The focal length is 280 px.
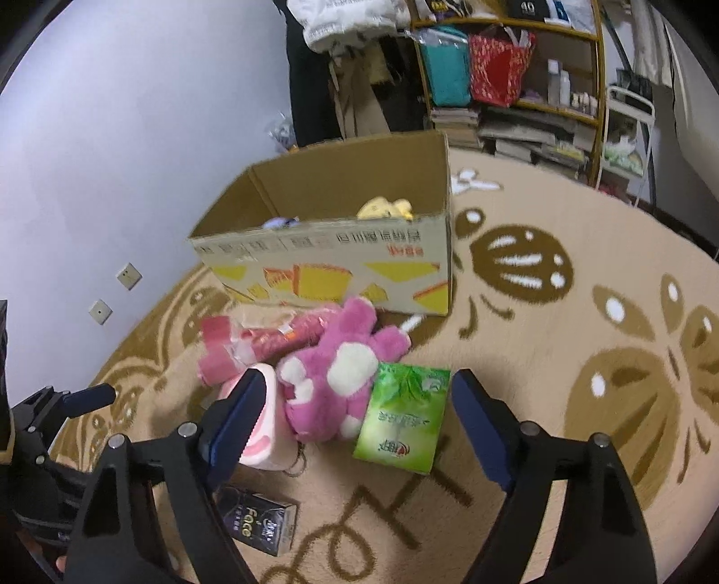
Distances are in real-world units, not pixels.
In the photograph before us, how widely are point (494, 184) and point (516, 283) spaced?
7.49 inches

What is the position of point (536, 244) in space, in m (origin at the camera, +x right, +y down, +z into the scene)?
(0.199, -0.060, 0.261)

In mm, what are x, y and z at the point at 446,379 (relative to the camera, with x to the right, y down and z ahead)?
(61, 57, 181)

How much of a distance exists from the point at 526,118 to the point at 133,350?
130.8cm

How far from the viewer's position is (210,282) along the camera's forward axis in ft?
1.23

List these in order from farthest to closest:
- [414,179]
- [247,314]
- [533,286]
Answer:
[247,314], [414,179], [533,286]

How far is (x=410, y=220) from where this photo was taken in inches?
6.36

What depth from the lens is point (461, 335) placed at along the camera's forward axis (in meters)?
0.23

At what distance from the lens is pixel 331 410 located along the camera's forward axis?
7.16 inches

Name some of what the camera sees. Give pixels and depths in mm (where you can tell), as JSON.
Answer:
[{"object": "magenta plush toy", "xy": [342, 373], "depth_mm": 195}, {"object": "open cardboard box", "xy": [333, 265], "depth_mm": 216}, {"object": "pink-and-white swirl cushion", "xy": [265, 431], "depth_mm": 164}, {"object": "yellow plush", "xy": [384, 209]}, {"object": "green tissue pack", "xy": [402, 418], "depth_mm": 170}, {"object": "rolled pink cloth", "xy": [243, 346], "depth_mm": 198}]

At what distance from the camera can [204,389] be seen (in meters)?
0.25

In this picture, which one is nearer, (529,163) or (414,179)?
(414,179)

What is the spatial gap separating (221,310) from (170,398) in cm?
13.3

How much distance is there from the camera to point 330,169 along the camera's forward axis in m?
0.29

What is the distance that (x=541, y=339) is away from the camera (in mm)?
200

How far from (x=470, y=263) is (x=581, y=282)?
126mm

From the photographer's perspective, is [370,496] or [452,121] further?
[452,121]

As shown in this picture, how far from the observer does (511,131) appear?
2.590 ft
